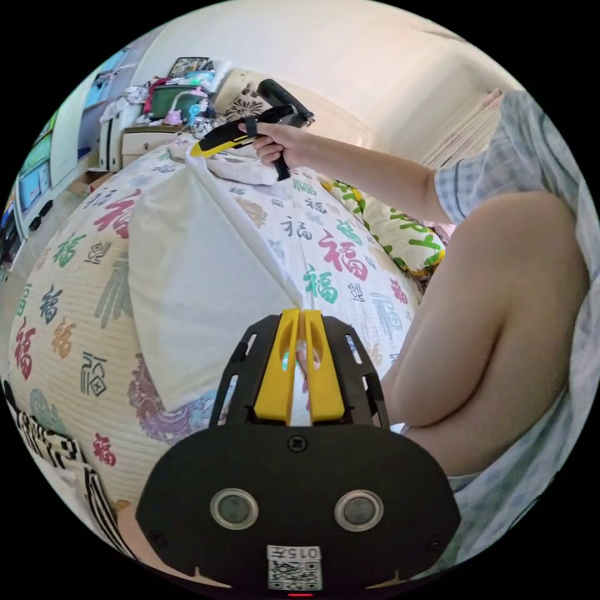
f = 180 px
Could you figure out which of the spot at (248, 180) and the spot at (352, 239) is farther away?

The spot at (352, 239)

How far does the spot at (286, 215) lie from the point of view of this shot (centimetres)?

~57.8 centimeters

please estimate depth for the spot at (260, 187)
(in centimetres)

~61.5 centimeters

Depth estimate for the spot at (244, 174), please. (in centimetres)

~55.8 centimeters

